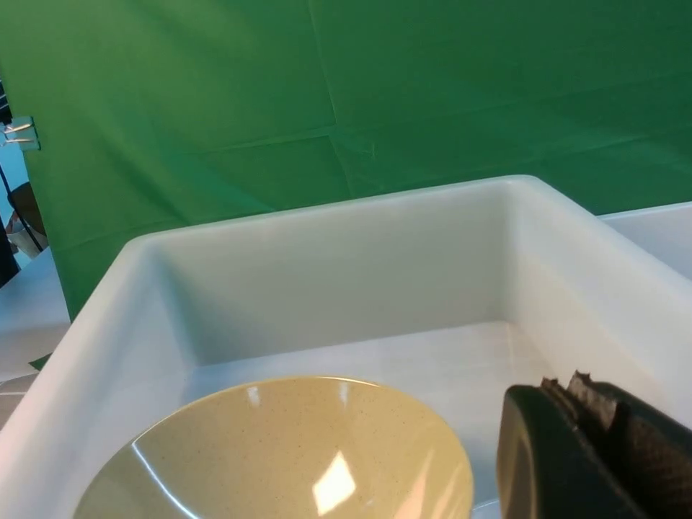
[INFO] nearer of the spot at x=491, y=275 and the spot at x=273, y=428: The spot at x=273, y=428
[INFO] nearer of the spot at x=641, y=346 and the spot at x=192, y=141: The spot at x=641, y=346
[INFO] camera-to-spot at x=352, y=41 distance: 639 mm
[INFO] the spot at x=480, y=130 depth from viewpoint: 670 mm
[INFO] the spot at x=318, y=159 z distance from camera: 679 mm
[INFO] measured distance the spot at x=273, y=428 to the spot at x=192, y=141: 341 mm
